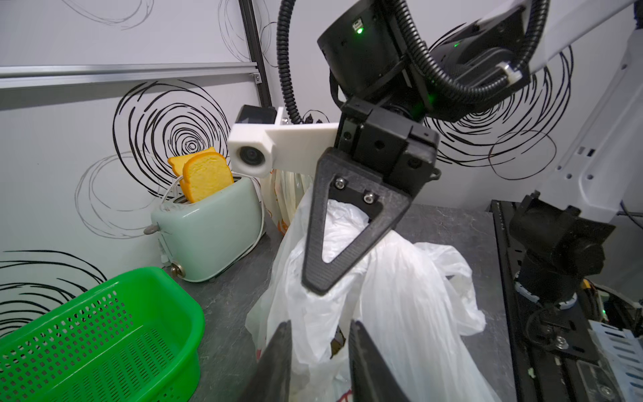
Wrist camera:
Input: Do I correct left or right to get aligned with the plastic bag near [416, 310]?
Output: Right
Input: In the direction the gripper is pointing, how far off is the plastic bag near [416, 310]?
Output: 0.017 m
